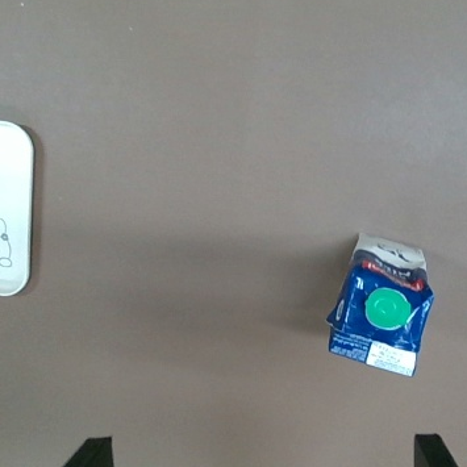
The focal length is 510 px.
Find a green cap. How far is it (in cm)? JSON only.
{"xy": [387, 305], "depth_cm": 40.7}
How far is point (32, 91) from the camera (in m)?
0.614
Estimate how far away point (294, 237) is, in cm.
60.2
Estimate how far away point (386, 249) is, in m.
0.539
